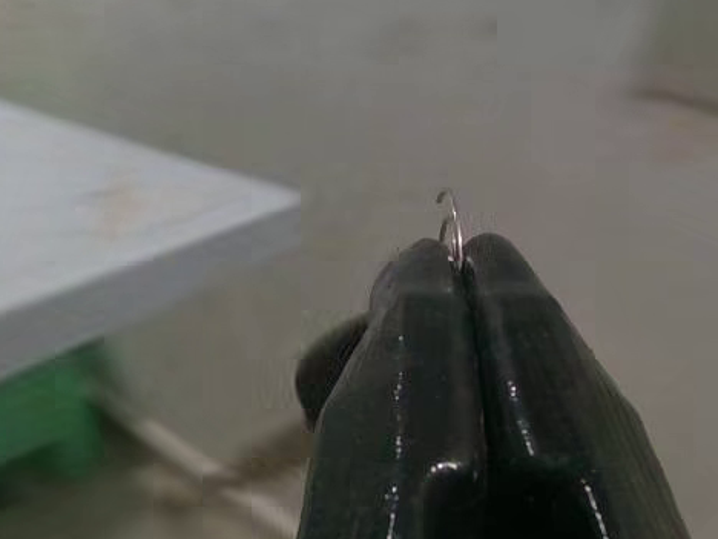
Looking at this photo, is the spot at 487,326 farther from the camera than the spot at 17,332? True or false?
False
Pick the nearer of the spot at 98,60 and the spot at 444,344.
spot at 444,344
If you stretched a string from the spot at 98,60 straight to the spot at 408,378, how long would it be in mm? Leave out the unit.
1034
